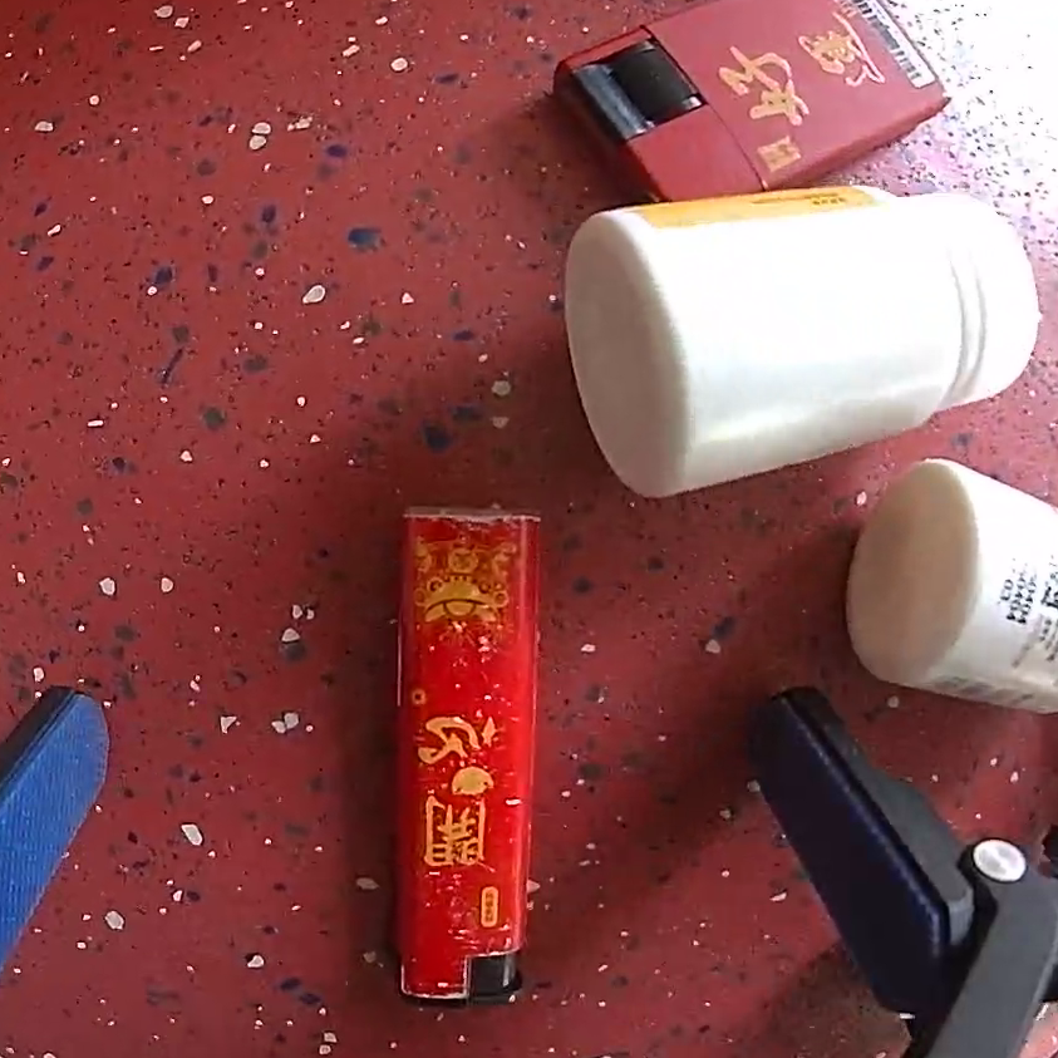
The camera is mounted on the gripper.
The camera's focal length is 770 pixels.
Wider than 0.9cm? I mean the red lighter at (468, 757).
Yes.
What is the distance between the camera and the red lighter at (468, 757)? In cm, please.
10.3
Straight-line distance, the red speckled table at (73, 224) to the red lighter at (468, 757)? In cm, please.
10.8
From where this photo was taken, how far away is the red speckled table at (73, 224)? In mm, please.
119
